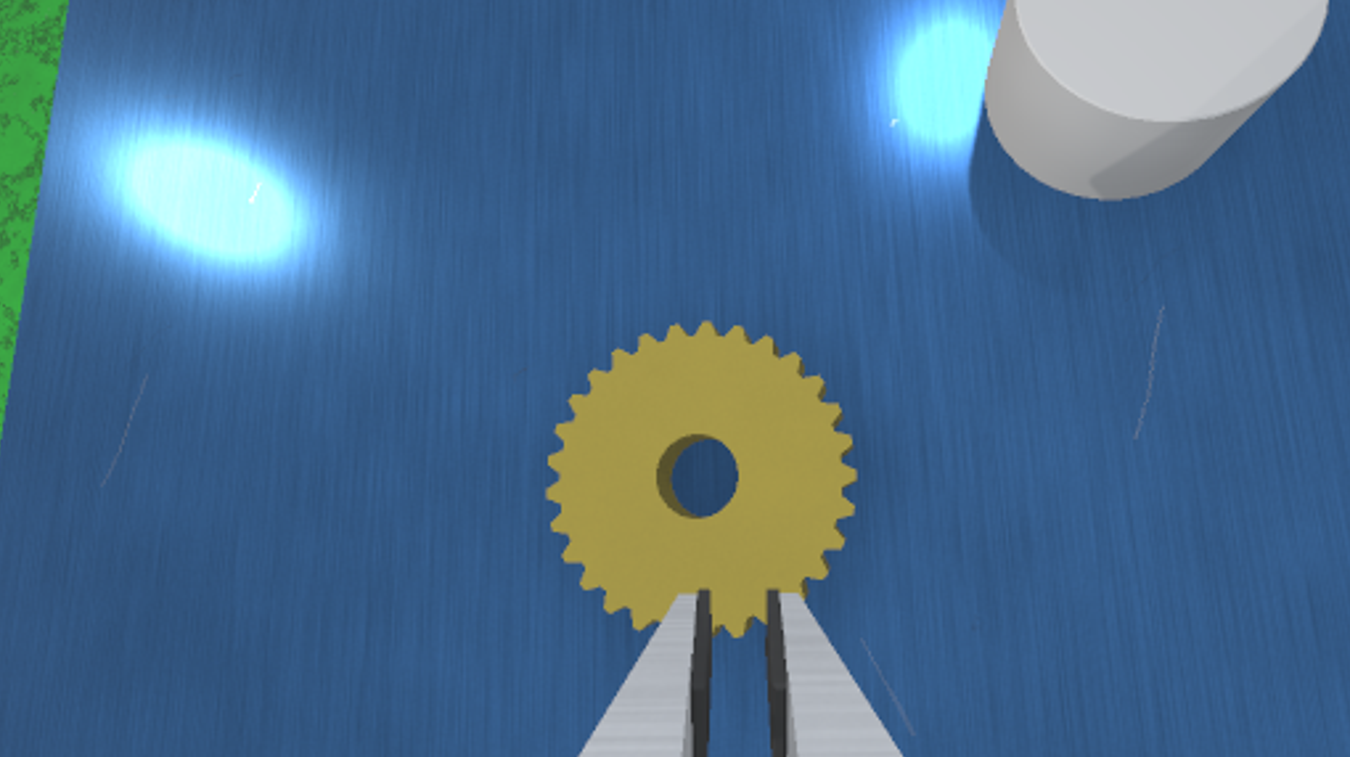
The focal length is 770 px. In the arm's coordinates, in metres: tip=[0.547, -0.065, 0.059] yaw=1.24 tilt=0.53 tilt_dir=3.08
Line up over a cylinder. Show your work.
Cylinder: pixel (1150, 25)
Where the gripper would land: (767, 594)
Gap right in the image ≈ 0.059 m
Gap up in the image ≈ 0.081 m
Image right, in the arm's axes = (cos(yaw), sin(yaw)) = (cos(1.24), sin(1.24)) = (0.325, 0.946)
Image up, in the arm's axes = (-sin(yaw), cos(yaw)) = (-0.946, 0.325)
Move = gap right · image right + gap up · image up = 0.059 · (0.325, 0.946) + 0.081 · (-0.946, 0.325) = (-0.057, 0.082) m
New position = tip + move = (0.547, -0.065) + (-0.057, 0.082) = (0.490, 0.017) m
Distance to move = √((-0.057)² + 0.082²) = 0.100 m
Lined up to begin with (within 0.02 m)? 0.100 ≥ 0.02, so no
